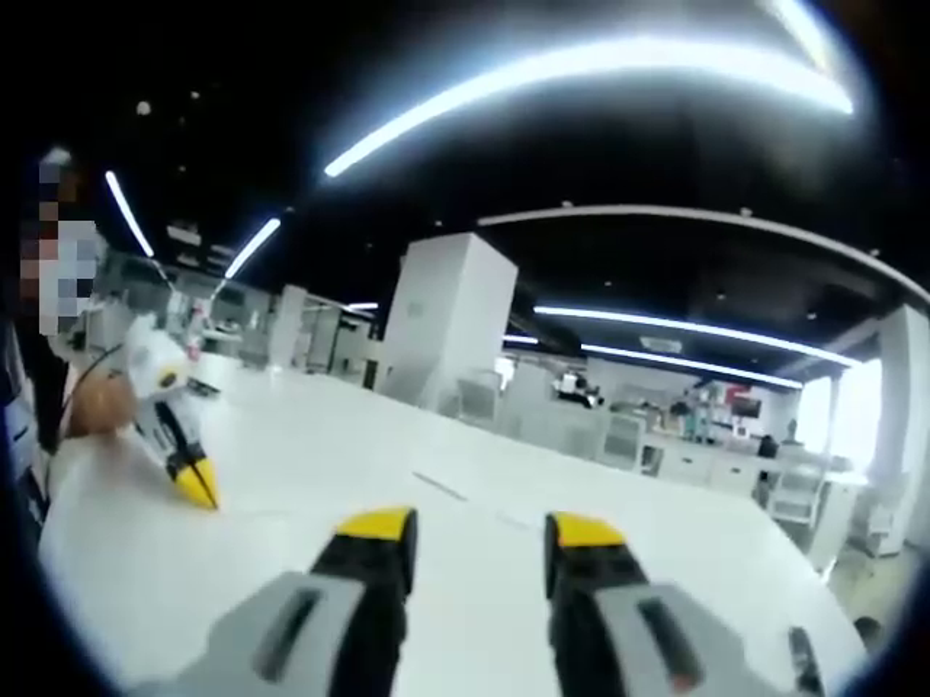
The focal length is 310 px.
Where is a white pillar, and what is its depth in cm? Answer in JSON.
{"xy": [454, 296], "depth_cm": 280.0}
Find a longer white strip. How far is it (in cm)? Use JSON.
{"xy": [721, 371], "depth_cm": 417.3}
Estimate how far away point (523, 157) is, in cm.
196.4
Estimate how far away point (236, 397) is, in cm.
61.7
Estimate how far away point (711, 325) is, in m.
3.681
